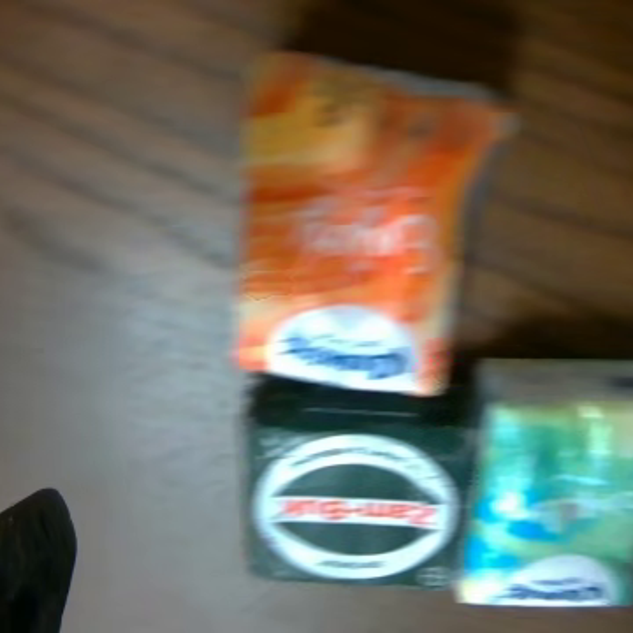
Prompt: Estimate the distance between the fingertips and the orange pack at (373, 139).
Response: 2.9in

